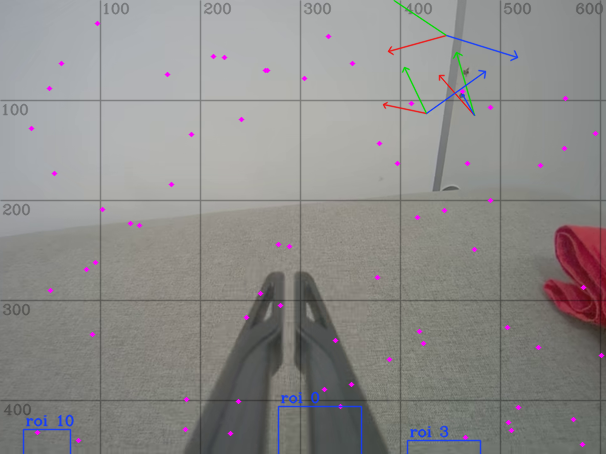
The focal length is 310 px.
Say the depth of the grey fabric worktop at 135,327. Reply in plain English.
The distance between the lens and the grey fabric worktop at 135,327 is 259mm.

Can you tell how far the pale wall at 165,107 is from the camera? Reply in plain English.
The pale wall at 165,107 lies at roughly 514mm from the camera.

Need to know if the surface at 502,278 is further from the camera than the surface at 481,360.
Yes

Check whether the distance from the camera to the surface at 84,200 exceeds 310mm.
Yes

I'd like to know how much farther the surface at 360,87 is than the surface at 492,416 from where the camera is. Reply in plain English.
In this image, the surface at 360,87 is behind the surface at 492,416 by roughly 342mm.

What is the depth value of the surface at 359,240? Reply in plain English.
As far as I can tell, the surface at 359,240 is 339mm from the camera.

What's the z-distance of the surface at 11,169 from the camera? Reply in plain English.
The distance between the lens and the surface at 11,169 is 530mm.

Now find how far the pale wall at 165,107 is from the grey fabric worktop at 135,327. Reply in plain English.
The distance separating the grey fabric worktop at 135,327 and the pale wall at 165,107 is roughly 398mm.

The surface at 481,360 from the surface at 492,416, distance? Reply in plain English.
The segment joining the surface at 481,360 and the surface at 492,416 has a length of 37mm.

